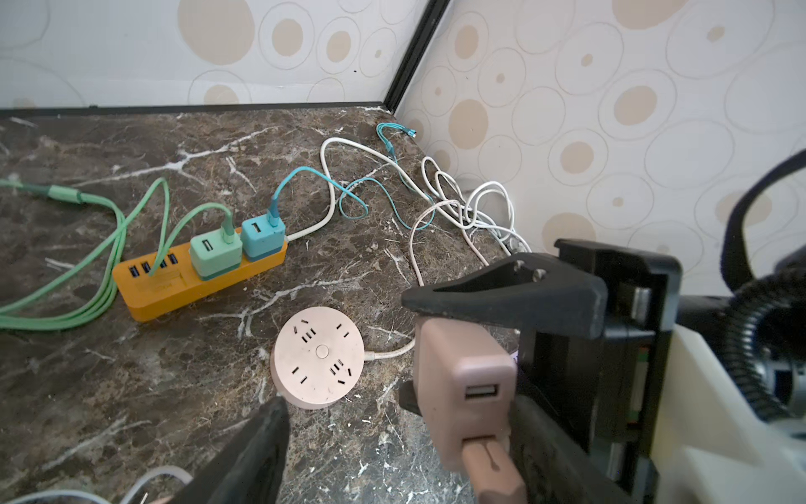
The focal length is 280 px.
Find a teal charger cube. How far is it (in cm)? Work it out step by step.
Location: (261, 235)
Edge pixels: (257, 216), (269, 255)
Size in the image = √((269 - 257)² + (255 - 216)²) = 41 px
Real size ≈ 4.5 cm
Depth = focal length · real size / size in the image = 280 · 4.5 / 41 = 30.7 cm
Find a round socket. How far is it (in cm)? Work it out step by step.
Location: (317, 354)
Edge pixels: (275, 343), (360, 373)
Size in the image = √((360 - 275)² + (373 - 343)²) = 90 px
Real size ≈ 9.8 cm
Depth = focal length · real size / size in the image = 280 · 9.8 / 90 = 30.5 cm
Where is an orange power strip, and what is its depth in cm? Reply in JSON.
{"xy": [155, 295], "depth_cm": 26.8}
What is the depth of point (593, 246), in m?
0.13
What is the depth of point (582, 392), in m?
0.12
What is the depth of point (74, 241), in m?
0.28
